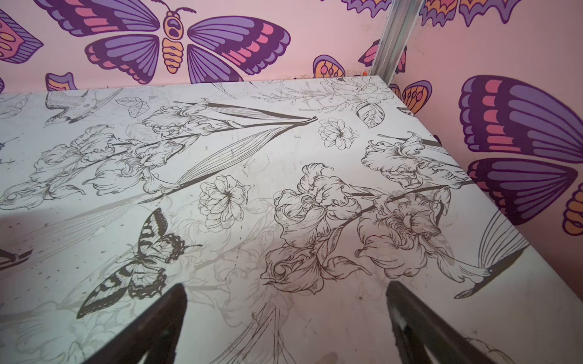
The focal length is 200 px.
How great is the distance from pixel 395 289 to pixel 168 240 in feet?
0.615

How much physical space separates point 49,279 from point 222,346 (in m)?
0.152

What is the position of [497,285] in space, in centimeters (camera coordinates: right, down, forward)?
(18.1, 8.5, 17.5)

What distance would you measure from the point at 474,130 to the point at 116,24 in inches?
21.88

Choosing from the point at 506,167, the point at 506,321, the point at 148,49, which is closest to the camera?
the point at 506,321

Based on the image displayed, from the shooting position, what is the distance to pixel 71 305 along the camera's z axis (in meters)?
0.155

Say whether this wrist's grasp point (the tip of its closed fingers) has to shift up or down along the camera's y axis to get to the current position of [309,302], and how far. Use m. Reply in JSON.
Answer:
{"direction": "down", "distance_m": 0.040}

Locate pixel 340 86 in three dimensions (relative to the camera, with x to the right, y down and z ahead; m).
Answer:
(0.098, -0.164, 0.382)

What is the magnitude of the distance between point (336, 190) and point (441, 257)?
112 millimetres

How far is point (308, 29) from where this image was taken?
376 millimetres

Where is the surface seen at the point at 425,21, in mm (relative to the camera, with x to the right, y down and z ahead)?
(232, -249, 342)

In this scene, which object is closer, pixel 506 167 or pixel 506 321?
pixel 506 321

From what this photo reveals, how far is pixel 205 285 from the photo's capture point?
168 millimetres

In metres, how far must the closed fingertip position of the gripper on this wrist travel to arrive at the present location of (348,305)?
0.093

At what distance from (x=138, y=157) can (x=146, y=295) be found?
6.37 inches

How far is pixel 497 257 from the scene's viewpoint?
0.625ft

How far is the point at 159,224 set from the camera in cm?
19.9

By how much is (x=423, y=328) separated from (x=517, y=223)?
0.290 meters

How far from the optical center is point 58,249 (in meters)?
0.180

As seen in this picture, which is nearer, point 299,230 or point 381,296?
point 381,296

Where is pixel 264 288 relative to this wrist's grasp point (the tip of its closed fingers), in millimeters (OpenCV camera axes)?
(-20, 32, 73)

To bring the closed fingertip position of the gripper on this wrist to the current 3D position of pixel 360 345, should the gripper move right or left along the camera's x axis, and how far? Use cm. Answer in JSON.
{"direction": "right", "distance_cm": 5.2}

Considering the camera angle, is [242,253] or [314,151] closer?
[242,253]

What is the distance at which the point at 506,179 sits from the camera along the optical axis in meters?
0.253

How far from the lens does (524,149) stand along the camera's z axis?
0.765 feet

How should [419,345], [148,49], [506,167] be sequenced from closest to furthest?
[419,345], [506,167], [148,49]

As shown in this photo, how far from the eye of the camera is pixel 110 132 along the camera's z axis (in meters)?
0.281
